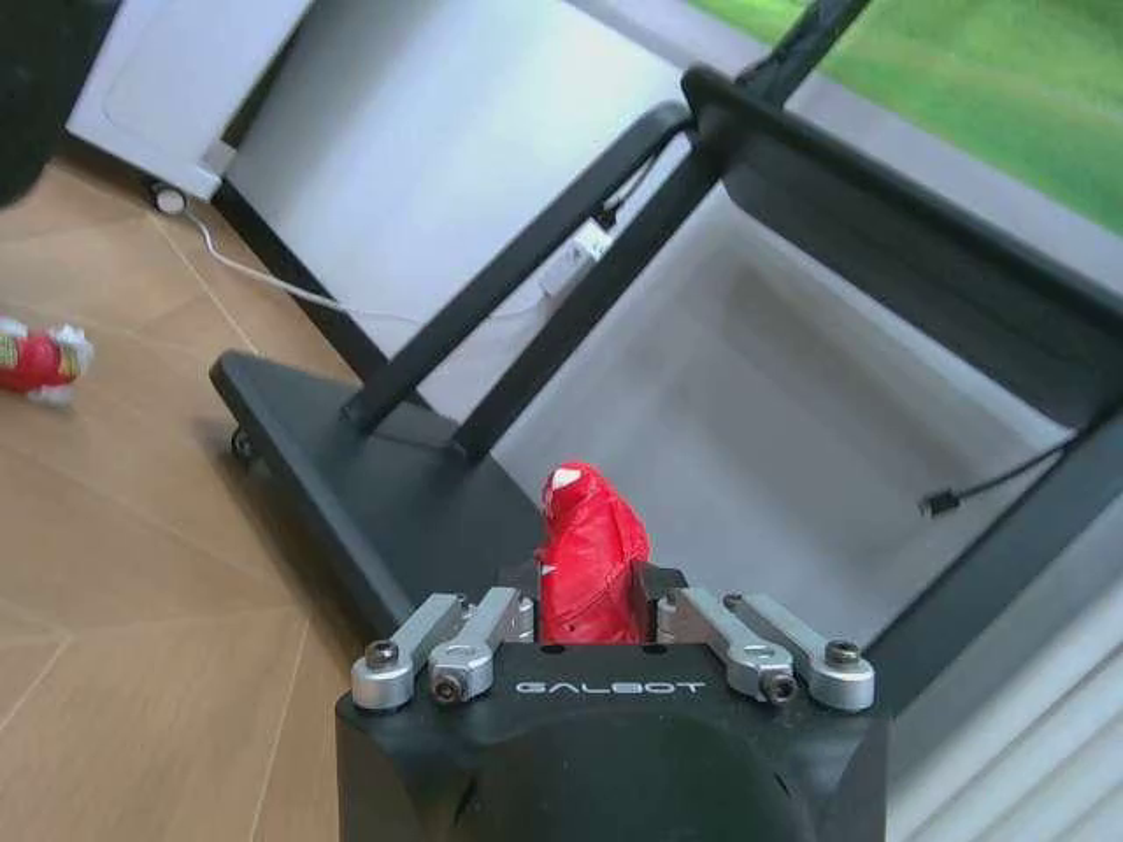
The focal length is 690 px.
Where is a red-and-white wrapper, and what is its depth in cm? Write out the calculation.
Location: (39, 360)
Opposite edges: (38, 399), (47, 331)
Apparent span = √((47 − 38)² + (399 − 331)²) = 69 px
Real span ≈ 5.8 cm
Distance from the camera = focal length × real span ÷ apparent span = 690 × 5.8 ÷ 69 = 58.0 cm
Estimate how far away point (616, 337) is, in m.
0.980
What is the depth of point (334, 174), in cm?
127.3
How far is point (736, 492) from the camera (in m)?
0.881
